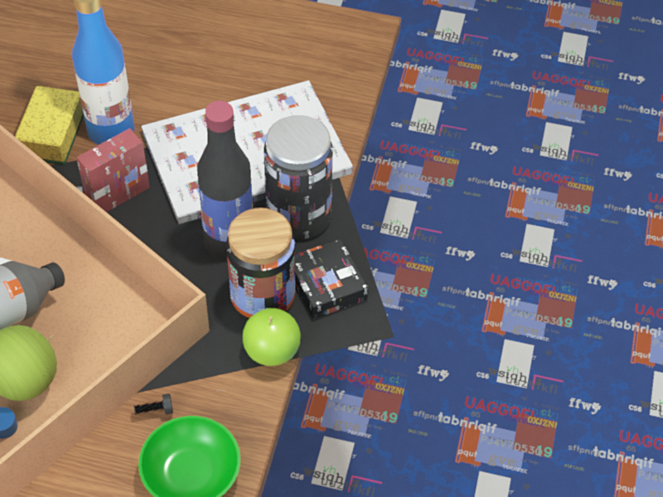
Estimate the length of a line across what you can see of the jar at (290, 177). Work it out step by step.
Real span ~ 7.7 cm
Opposite edges: (264, 177), (331, 177)
Span in pixels = 331 - 264 = 67 px
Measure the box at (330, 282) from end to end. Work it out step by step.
Real span ~ 8.1 cm
Opposite edges: (317, 247), (340, 309)
Span in pixels = sqrt((340 - 317)**2 + (309 - 247)**2) = 66 px
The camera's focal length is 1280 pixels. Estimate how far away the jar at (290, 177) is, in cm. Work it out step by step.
Distance = focal length * real span / span in pixels = 1280 * 7.7 / 67 = 147.1 cm
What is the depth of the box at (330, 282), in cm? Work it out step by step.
Distance = focal length * real span / span in pixels = 1280 * 8.1 / 66 = 157.1 cm
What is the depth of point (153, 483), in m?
1.333
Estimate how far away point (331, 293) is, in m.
1.463
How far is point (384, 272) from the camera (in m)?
2.303
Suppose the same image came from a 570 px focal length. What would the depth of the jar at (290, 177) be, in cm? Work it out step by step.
Distance = focal length * real span / span in pixels = 570 * 7.7 / 67 = 65.5 cm
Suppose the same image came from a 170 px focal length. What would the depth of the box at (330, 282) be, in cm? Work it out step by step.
Distance = focal length * real span / span in pixels = 170 * 8.1 / 66 = 20.9 cm
